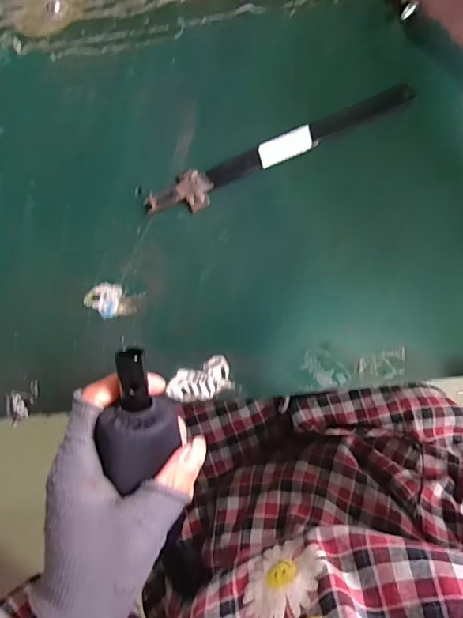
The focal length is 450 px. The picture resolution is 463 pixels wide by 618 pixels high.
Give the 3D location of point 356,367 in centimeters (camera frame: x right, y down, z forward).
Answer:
(7.8, 3.6, 28.1)

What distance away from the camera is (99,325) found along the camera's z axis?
29.7 cm

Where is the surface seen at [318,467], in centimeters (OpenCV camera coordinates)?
(7.1, 13.1, 37.0)

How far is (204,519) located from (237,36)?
371 mm

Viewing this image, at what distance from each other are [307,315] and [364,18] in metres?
0.187

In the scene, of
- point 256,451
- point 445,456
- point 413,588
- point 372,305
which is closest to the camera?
point 413,588

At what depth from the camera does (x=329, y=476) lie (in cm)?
36.4

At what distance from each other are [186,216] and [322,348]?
12.1 cm

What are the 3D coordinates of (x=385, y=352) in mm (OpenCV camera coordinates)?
(96, 27, 280)

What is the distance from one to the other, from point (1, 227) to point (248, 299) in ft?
0.563

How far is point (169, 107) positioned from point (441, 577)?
299 mm

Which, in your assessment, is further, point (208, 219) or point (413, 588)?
point (208, 219)

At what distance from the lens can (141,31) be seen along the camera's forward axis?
0.288 metres

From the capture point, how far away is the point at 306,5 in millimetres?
279

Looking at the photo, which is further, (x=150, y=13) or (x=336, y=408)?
(x=336, y=408)

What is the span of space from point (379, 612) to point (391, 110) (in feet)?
0.899

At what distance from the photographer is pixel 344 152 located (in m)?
0.277

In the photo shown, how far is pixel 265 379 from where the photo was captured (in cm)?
28.8

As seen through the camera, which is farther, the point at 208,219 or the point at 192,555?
the point at 192,555

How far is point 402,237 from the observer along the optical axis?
0.278 meters

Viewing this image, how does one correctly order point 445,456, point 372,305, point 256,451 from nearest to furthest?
1. point 372,305
2. point 445,456
3. point 256,451

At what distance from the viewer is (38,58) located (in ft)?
0.972

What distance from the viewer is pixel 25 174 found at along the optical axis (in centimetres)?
29.9
